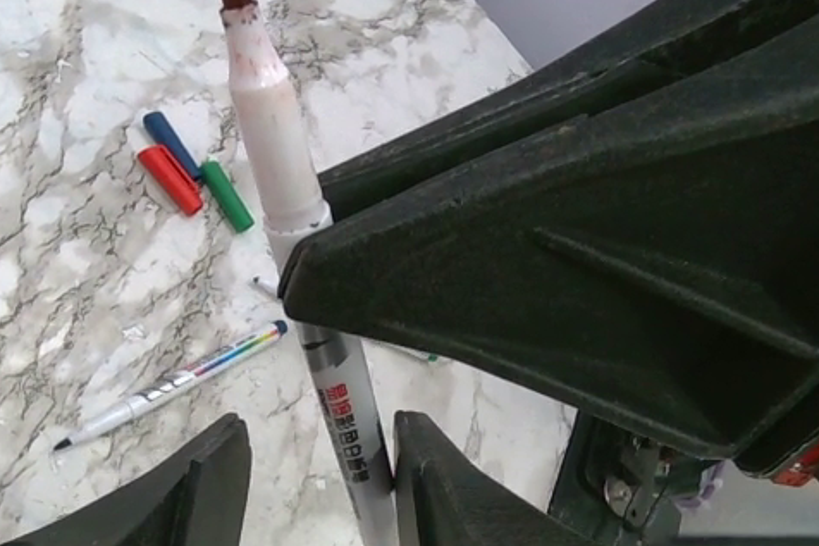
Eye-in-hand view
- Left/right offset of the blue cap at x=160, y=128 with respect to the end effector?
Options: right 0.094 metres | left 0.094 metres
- left 0.094 metres
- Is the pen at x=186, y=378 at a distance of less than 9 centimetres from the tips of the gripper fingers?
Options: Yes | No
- No
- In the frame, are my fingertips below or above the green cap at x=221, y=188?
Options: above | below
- below
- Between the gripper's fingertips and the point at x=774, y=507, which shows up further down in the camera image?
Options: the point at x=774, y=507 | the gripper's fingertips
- the point at x=774, y=507
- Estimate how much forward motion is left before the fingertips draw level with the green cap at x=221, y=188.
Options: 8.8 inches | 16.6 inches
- 8.8 inches
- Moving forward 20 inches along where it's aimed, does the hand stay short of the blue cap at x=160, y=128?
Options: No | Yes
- No
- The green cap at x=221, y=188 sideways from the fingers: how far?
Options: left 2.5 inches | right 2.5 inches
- left 2.5 inches
